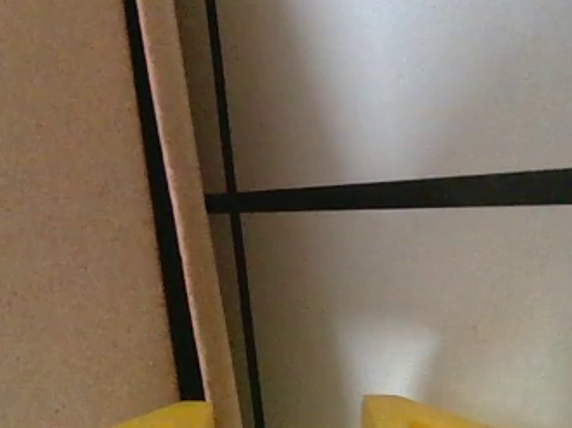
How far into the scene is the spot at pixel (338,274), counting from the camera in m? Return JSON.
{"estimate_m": 0.11}

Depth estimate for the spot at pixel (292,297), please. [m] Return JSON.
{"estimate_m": 0.12}

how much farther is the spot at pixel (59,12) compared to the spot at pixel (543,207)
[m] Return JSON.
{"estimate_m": 0.03}

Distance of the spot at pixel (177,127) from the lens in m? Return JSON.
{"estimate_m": 0.10}

